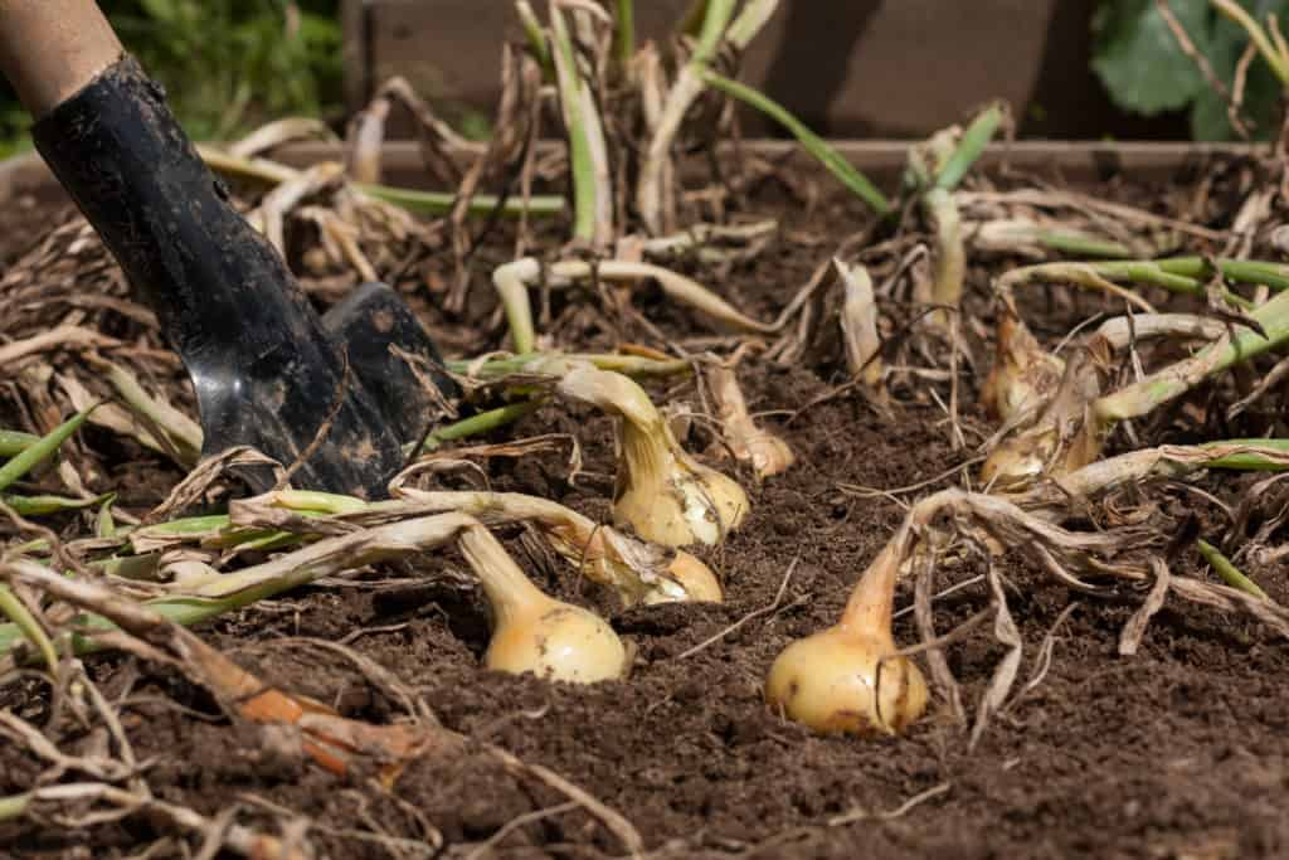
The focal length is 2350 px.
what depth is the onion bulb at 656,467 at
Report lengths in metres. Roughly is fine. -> 0.98 m
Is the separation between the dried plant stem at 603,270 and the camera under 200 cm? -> yes
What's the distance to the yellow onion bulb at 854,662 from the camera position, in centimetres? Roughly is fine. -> 85 cm
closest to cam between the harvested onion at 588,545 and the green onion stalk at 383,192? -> the harvested onion
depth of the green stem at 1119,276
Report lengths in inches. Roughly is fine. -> 43 in
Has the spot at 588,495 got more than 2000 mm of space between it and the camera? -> no
